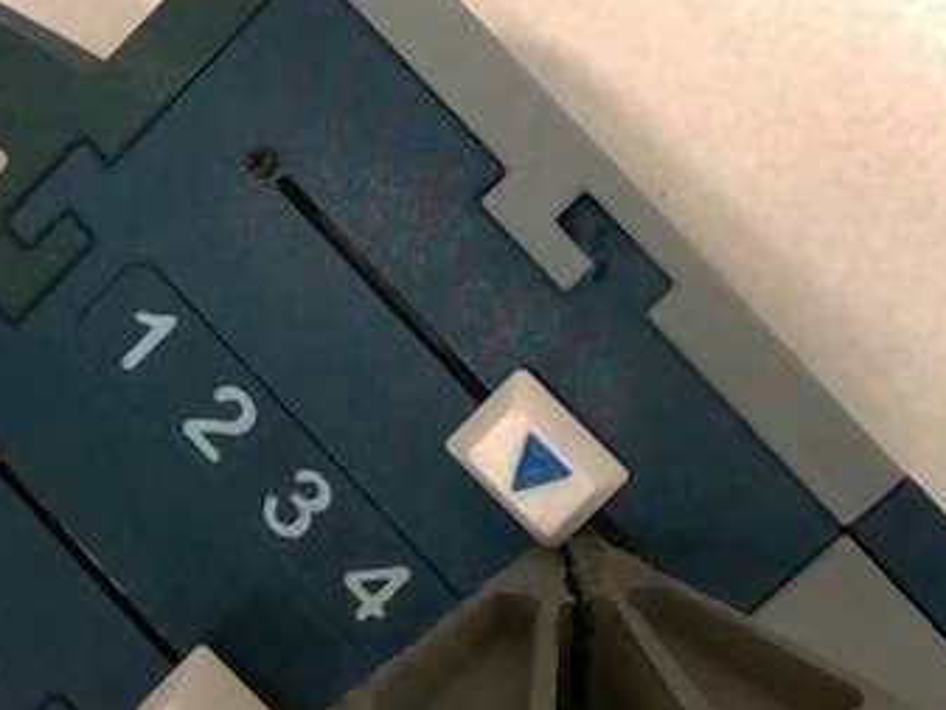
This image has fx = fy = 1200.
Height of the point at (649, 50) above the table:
0 centimeters.
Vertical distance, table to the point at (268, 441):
9 centimeters.
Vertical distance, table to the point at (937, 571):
9 centimeters.
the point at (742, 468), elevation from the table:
9 centimeters.
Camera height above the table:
24 centimeters.
